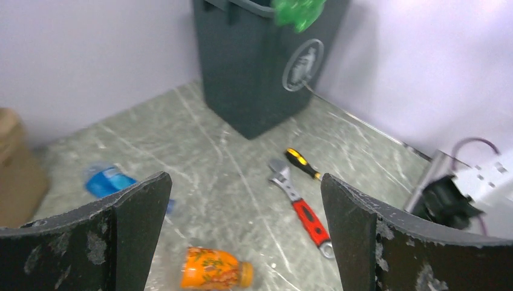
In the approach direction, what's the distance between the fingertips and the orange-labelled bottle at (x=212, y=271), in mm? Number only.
24
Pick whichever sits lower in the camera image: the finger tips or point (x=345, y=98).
the finger tips
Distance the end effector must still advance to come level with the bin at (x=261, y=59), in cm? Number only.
36.2
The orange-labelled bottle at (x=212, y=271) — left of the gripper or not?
yes
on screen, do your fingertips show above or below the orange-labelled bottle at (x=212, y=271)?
above
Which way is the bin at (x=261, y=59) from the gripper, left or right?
right
